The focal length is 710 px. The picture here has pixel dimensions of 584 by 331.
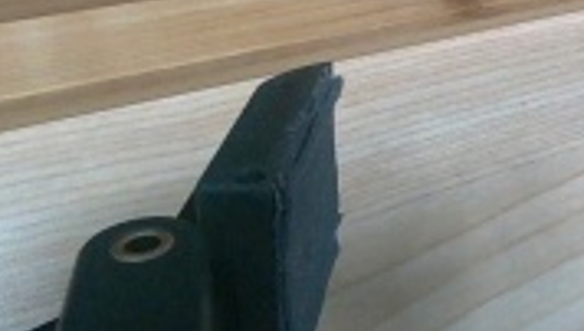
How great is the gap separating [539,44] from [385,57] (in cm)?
4.3

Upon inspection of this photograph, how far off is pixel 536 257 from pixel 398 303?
0.105ft

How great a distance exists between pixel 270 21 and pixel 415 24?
35 millimetres

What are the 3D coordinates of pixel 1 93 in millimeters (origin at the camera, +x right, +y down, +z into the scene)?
(-56, -15, 149)

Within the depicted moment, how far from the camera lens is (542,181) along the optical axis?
15.7cm

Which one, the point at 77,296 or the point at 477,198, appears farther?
the point at 477,198

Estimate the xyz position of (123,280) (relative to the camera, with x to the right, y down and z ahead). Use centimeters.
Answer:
(-1.5, 1.0, 7.1)

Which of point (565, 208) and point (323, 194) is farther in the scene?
point (565, 208)

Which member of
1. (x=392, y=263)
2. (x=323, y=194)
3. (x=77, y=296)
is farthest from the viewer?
(x=392, y=263)

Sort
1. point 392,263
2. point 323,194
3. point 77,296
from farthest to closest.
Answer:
point 392,263, point 323,194, point 77,296

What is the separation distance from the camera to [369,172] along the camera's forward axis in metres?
0.156

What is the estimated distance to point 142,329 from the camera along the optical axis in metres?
0.064

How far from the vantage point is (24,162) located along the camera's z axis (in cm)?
15.2

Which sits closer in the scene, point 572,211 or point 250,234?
point 250,234

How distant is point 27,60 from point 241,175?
0.092 metres

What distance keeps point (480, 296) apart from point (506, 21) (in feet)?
0.251

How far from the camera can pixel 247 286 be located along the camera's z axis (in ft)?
0.259

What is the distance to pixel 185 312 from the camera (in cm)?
6.5

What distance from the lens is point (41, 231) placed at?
5.69 inches

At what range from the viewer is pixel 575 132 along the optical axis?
6.48 inches

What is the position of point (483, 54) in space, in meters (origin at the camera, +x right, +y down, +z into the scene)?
(0.049, -0.028, 0.177)

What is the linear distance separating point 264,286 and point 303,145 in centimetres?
1.6

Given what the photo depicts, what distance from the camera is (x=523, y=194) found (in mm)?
154
